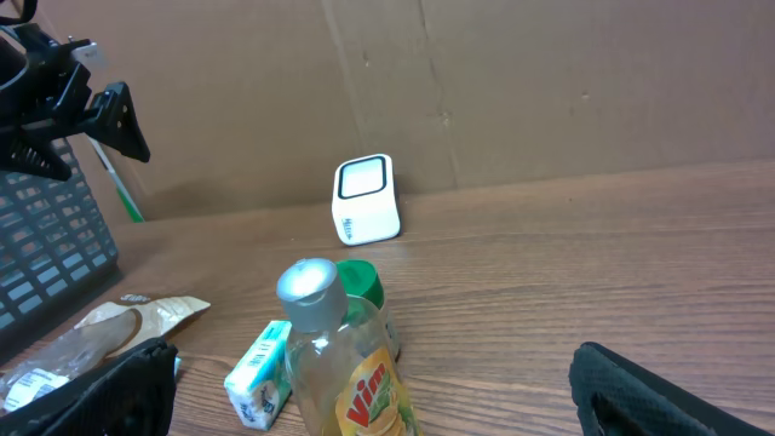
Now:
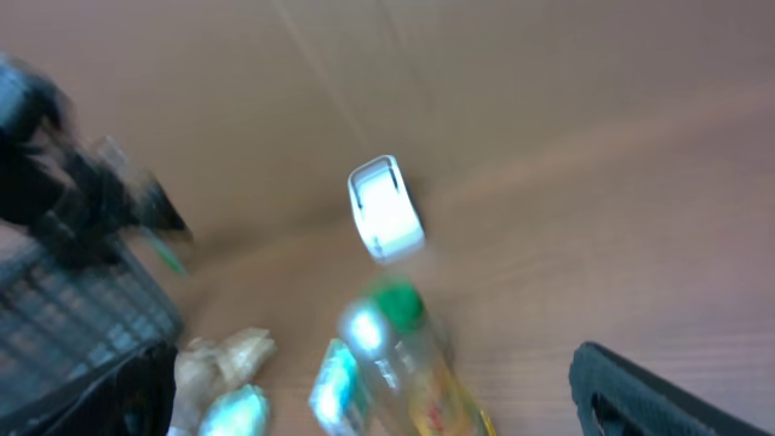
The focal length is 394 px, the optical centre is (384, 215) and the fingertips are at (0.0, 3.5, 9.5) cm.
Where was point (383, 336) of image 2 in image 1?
[325, 286]
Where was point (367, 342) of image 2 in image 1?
[304, 288]
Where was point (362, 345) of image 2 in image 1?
[296, 292]
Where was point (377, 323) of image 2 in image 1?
[322, 272]
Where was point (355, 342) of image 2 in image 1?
[289, 289]
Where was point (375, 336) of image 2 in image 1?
[317, 283]
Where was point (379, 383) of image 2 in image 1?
[308, 355]
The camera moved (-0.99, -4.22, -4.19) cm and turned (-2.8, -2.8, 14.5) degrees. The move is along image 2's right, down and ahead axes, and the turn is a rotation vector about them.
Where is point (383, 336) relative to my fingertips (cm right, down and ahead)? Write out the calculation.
Same point in image 1: (325, 286)
Lens distortion: small
Without the rotation = (325, 286) rotated by (2.8, 2.8, -14.5) degrees = (362, 276)
Shift in y = 276 - 336 = -60 px
Pixels from centre = 276 - 215 = 61 px
Depth = (focal length * move down - pixels from centre * move ahead) / shift = (394 * (-4.22) - 61 * (-4.19)) / (-60) = (-1662.68 - (-255.59)) / (-60) = -1407.09 / (-60) = 23.5 cm
Right of the camera = (x - centre x) * depth / focal length = (383 - 384) * 23.5 / 394 = -0.1 cm
Down from the camera = (y - centre y) * depth / focal length = (336 - 215) * 23.5 / 394 = 7.2 cm
From the fingertips = (right, down, depth) - fingertips = (-0.1, 7.2, 23.5) - (0.0, 3.5, 9.5) = (-0.1, 3.7, 14.0) cm
If I closed now, would that point be between the fingertips? no
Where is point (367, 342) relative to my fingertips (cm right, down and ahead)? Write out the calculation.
Same point in image 1: (304, 288)
Lens distortion: small
Without the rotation = (304, 288) rotated by (2.8, 2.8, -14.5) degrees = (342, 283)
Shift in y = 283 - 342 = -59 px
Pixels from centre = 283 - 215 = 68 px
Depth = (focal length * move down - pixels from centre * move ahead) / shift = (394 * (-4.22) - 68 * (-4.19)) / (-59) = (-1662.68 - (-284.92)) / (-59) = -1377.76 / (-59) = 23.4 cm
Right of the camera = (x - centre x) * depth / focal length = (367 - 384) * 23.4 / 394 = -1.0 cm
Down from the camera = (y - centre y) * depth / focal length = (342 - 215) * 23.4 / 394 = 7.5 cm
From the fingertips = (right, down, depth) - fingertips = (-1.0, 7.5, 23.4) - (0.0, 3.5, 9.5) = (-1.0, 4.0, 13.9) cm
If I closed now, would that point be between the fingertips? no
